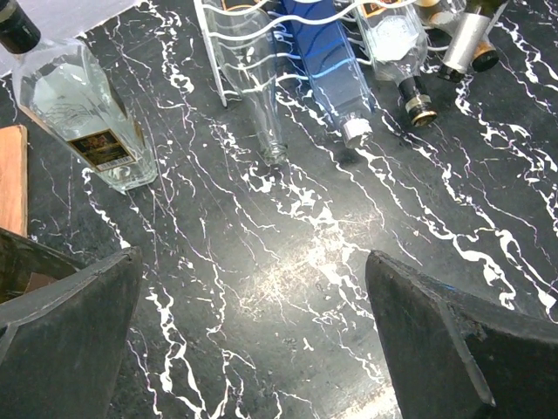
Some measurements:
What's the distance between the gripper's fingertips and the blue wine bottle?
~15.3 inches
